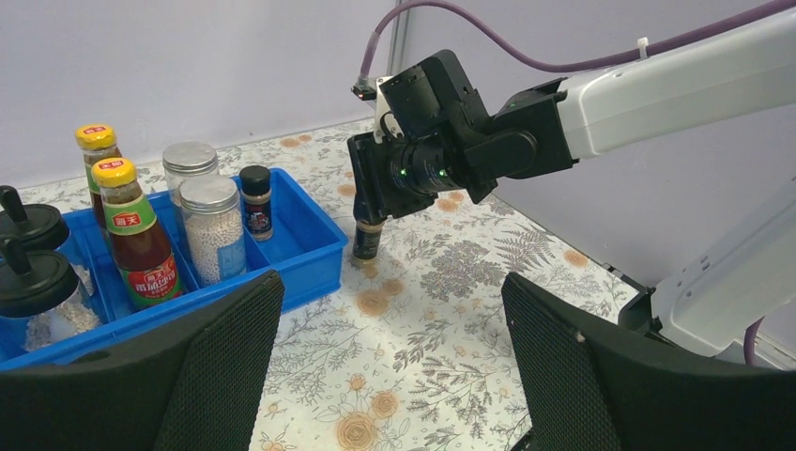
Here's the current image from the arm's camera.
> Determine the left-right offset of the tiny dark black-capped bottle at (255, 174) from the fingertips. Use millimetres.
190 millimetres left
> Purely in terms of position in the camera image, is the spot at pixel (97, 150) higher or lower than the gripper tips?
Higher
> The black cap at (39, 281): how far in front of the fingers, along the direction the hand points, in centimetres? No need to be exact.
About 11 centimetres
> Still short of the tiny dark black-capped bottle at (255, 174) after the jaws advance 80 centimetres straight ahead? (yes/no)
No
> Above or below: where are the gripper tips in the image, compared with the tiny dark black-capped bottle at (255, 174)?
Below
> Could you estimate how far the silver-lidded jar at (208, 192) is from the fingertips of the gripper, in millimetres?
About 337 millimetres
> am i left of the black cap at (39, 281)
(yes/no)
No
